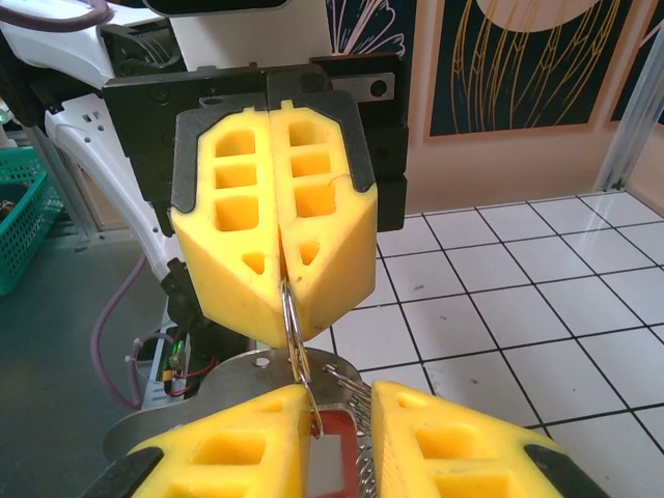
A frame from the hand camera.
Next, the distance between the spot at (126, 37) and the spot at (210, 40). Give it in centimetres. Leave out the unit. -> 15.4
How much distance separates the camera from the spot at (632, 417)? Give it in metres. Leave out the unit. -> 0.430
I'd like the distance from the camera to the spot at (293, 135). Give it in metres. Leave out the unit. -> 0.115
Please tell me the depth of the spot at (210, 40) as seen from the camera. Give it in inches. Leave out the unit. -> 5.4
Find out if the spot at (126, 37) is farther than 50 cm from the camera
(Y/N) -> N
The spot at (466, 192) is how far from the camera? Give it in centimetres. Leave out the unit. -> 80.5
